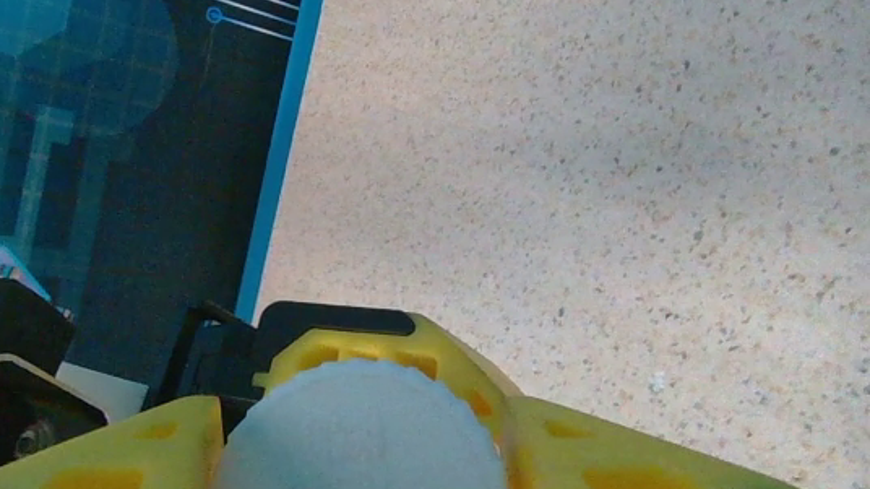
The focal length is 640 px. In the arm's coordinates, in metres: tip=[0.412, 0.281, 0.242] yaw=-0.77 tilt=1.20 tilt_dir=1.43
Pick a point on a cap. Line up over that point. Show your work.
Cap: at (359, 473)
Going straight down, the gripper lands at: (362, 431)
Error right in the picture ~ 0.008 m
Error up in the picture ~ -0.006 m
Picture right, in the arm's axes = (cos(yaw), sin(yaw)) = (cos(-0.77), sin(-0.77)) = (0.718, -0.696)
Picture up, in the arm's axes = (-sin(yaw), cos(yaw)) = (0.696, 0.718)
Move = error right * picture right + error up * picture up = 0.008 * (0.718, -0.696) + (-0.006) * (0.696, 0.718) = (0.002, -0.010) m
Goal = tip + move = (0.412, 0.281) + (0.002, -0.010) = (0.414, 0.271) m
Length of the move = sqrt(0.002**2 + (-0.010)**2) = 0.010 m
Lined up already (within 0.02 m)? 0.010 < 0.02, so yes
